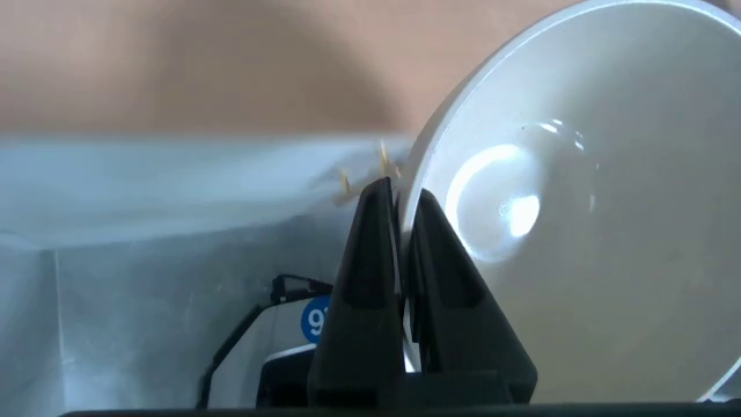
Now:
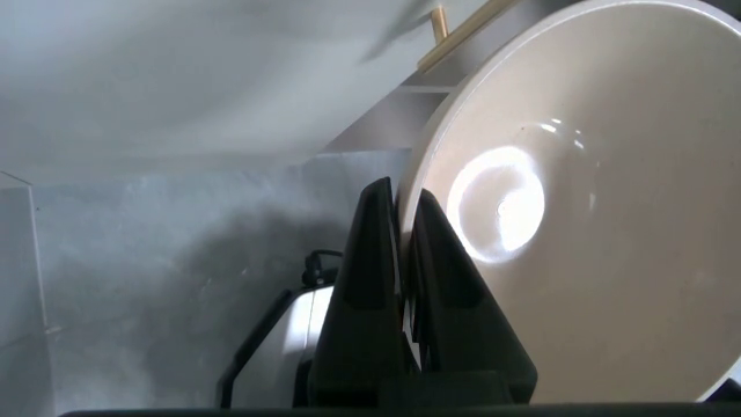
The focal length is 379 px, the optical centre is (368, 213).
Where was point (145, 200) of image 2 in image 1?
[146, 253]
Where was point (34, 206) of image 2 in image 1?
[58, 260]
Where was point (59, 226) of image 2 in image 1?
[77, 275]
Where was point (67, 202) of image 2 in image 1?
[84, 256]
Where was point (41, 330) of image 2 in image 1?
[58, 361]
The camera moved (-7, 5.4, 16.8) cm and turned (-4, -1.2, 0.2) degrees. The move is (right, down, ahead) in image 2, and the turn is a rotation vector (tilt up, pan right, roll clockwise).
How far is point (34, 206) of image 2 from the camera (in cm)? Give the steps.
Same point in image 1: (58, 260)
Lens distortion: small
Without the rotation = (58, 260) rotated by (4, 1.2, -0.2) degrees = (73, 234)
Disparity in x = 73 − 34 = 39 px
Pixels from centre = 73 − 368 = -295 px
Depth = (focal length × move right − pixels from centre × move ahead) ÷ disparity = (379 × (-7) − (-295) × 16.8) ÷ 39 = (-2653 − (-4956)) ÷ 39 = 2303 ÷ 39 = 59.1 cm
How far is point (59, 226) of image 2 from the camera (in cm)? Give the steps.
Same point in image 1: (77, 275)
Lens distortion: small
Without the rotation = (77, 275) rotated by (4, 1.2, -0.2) degrees = (92, 248)
Disparity in x = 92 − 59 = 33 px
Pixels from centre = 92 − 368 = -276 px
Depth = (focal length × move right − pixels from centre × move ahead) ÷ disparity = (379 × (-7) − (-276) × 16.8) ÷ 33 = (-2653 − (-4636.8)) ÷ 33 = 1983.8 ÷ 33 = 60.1 cm
